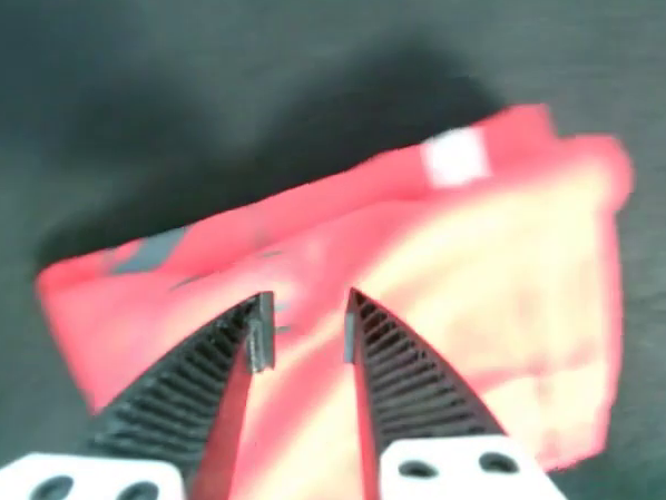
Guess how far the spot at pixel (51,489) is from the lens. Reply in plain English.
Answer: From the viewpoint of this photo, the spot at pixel (51,489) is 6.9 cm away.
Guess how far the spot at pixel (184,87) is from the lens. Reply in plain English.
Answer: From the viewpoint of this photo, the spot at pixel (184,87) is 15.0 cm away.
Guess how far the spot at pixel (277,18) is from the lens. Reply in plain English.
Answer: From the viewpoint of this photo, the spot at pixel (277,18) is 14.6 cm away.
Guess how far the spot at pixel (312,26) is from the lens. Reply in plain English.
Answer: From the viewpoint of this photo, the spot at pixel (312,26) is 14.8 cm away.
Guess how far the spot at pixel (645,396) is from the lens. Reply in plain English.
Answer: From the viewpoint of this photo, the spot at pixel (645,396) is 18.4 cm away.
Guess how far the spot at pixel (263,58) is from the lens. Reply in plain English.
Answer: From the viewpoint of this photo, the spot at pixel (263,58) is 14.9 cm away.
